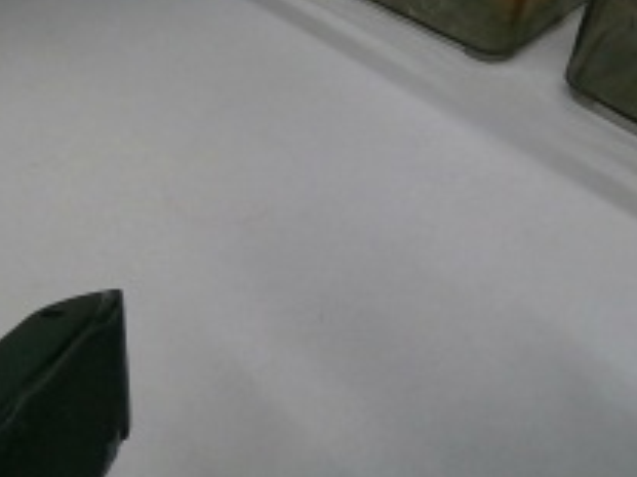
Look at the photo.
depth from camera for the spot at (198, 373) 0.154m
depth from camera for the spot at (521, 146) 0.202m
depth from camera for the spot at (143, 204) 0.191m
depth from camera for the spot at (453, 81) 0.224m
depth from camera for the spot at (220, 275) 0.173m
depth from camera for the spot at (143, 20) 0.255m
